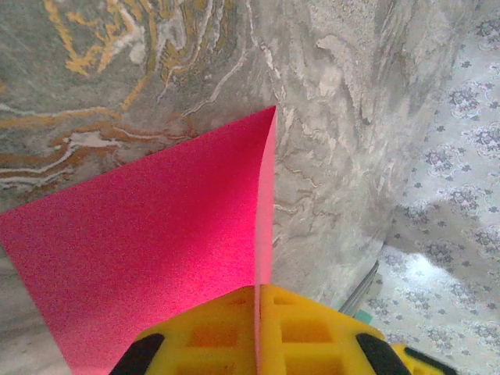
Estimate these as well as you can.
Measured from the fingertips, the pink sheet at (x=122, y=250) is 4.2 cm away.
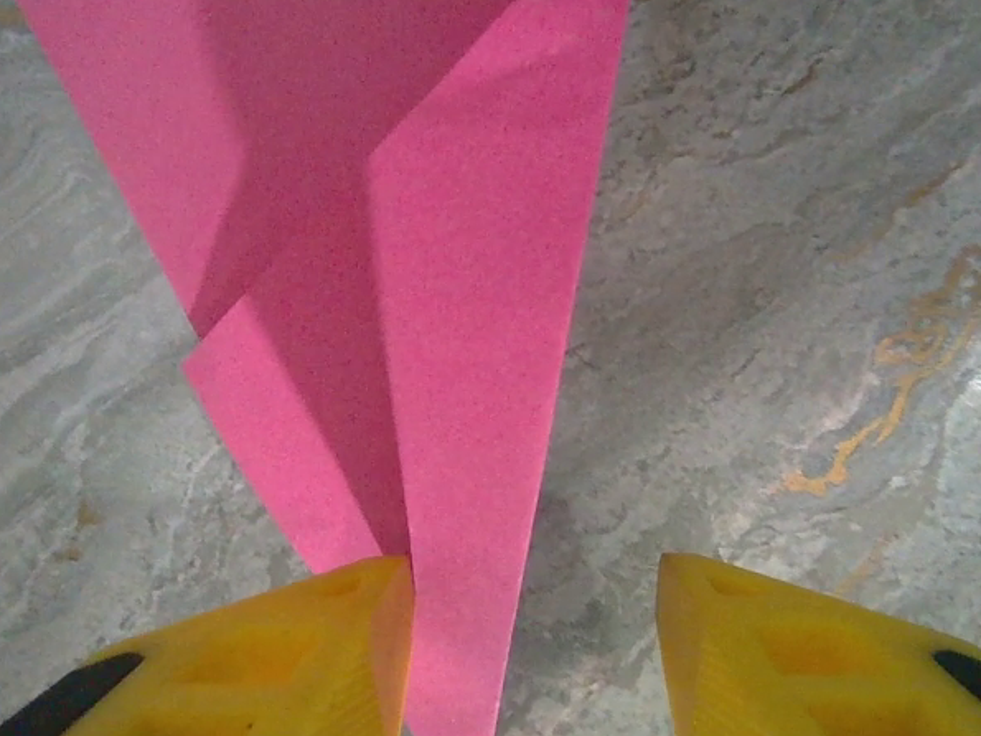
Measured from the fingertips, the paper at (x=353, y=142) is 7.7 cm away.
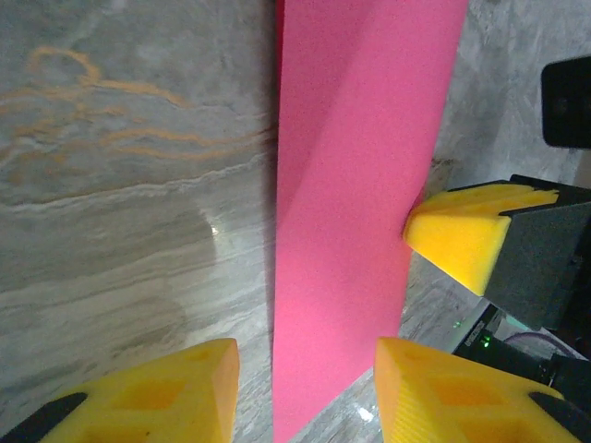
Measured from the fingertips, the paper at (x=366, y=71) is 8.5 cm away.
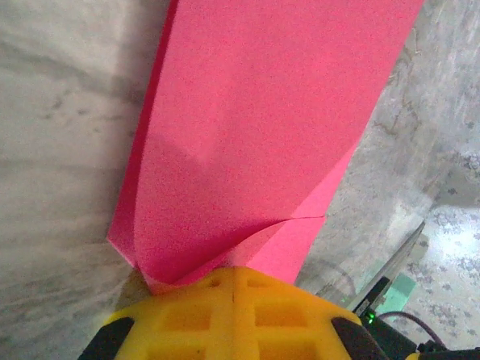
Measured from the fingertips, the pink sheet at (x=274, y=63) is 6.3 cm away.
